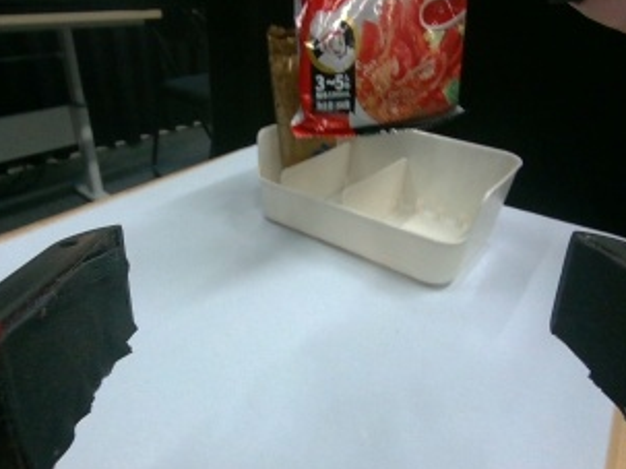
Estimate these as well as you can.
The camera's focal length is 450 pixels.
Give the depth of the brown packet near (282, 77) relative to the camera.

The range from the camera to the brown packet near (282, 77) is 44.1 centimetres.

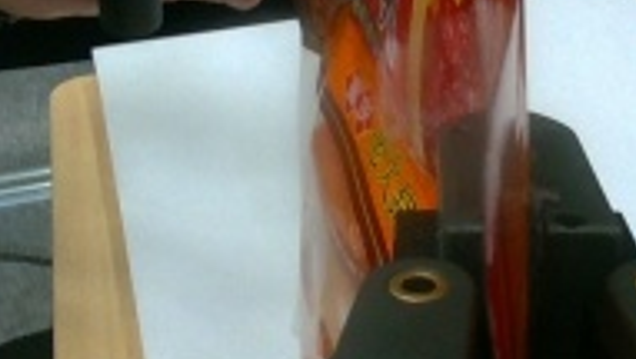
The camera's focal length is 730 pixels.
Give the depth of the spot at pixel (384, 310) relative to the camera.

The range from the camera to the spot at pixel (384, 310) is 6.8 centimetres.

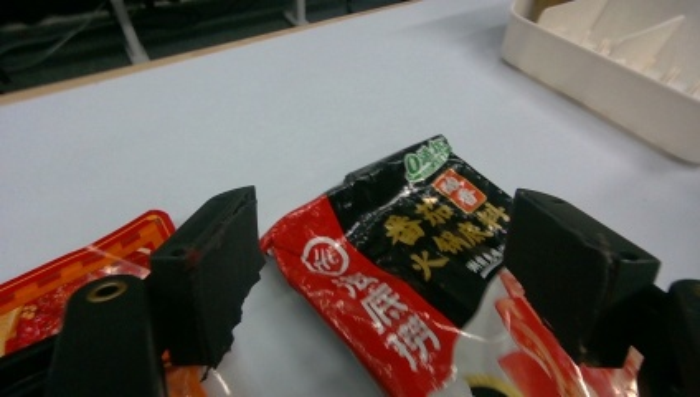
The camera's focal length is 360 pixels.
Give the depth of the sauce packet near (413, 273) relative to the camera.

The range from the camera to the sauce packet near (413, 273) is 18.4 centimetres.

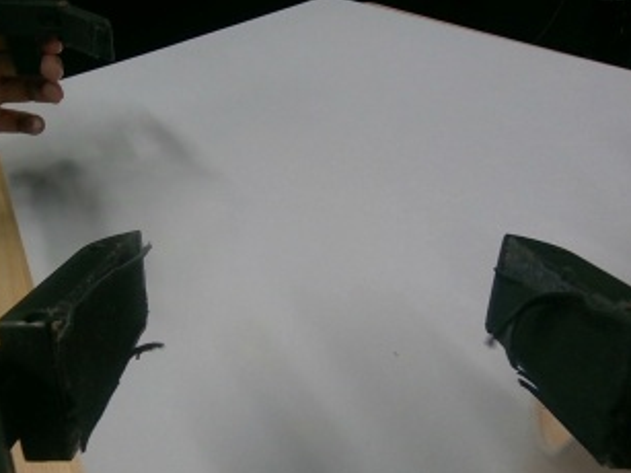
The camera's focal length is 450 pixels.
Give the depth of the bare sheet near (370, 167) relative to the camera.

The range from the camera to the bare sheet near (370, 167) is 33.6 centimetres.

